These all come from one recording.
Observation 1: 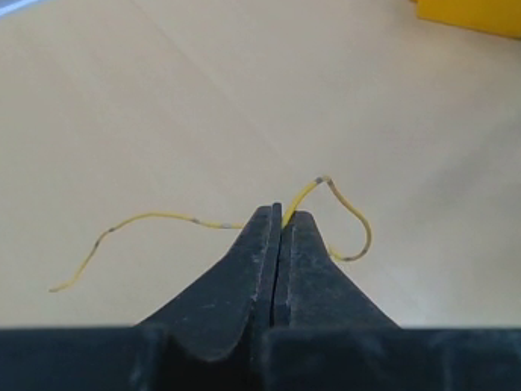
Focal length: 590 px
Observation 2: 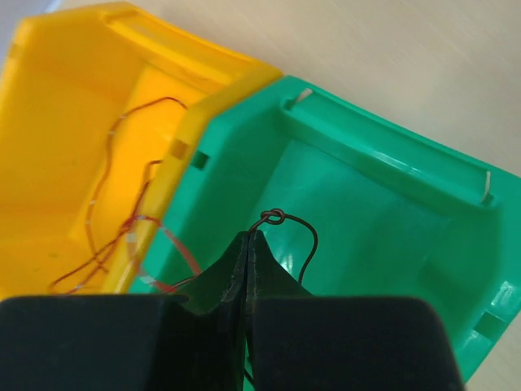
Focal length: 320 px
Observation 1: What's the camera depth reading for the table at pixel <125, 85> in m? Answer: About 0.485 m from the camera.
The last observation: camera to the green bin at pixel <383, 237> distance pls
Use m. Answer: Somewhere near 0.180 m.
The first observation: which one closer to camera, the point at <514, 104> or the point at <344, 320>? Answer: The point at <344, 320>, by the look of it.
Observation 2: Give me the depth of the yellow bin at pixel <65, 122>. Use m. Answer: Depth: 0.189 m.
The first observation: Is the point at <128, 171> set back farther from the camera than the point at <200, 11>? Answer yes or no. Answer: No.
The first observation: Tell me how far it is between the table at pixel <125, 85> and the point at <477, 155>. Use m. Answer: 0.287 m
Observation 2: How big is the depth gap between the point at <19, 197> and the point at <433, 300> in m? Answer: The point at <19, 197> is 0.047 m farther back.
